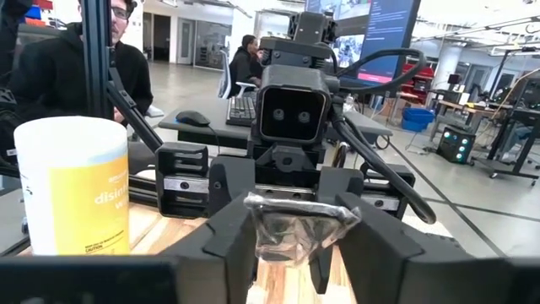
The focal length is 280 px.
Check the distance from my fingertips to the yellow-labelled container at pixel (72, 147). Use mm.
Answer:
about 278 mm
